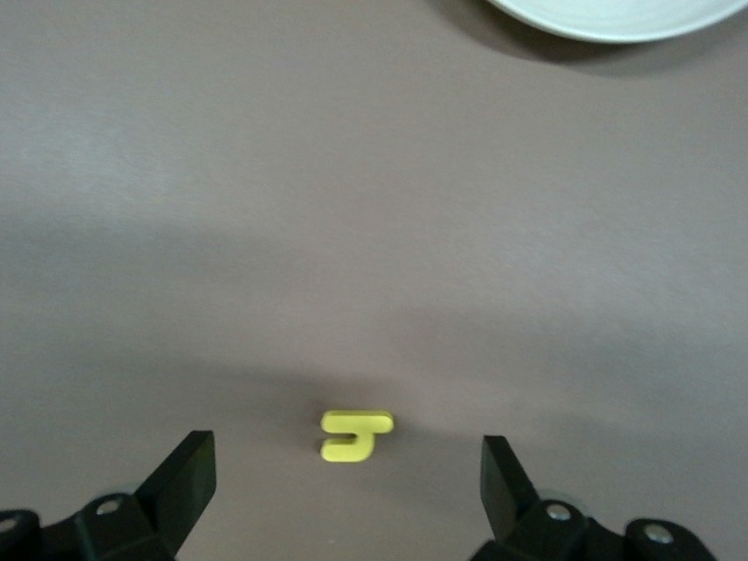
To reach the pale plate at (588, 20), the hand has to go right.
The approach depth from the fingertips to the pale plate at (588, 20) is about 5.2 centimetres.
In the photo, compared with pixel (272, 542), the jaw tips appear higher.
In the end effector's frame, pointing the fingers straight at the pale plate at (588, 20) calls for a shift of 10.4 centimetres right and 17.7 centimetres up.
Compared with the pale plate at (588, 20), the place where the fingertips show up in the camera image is lower.
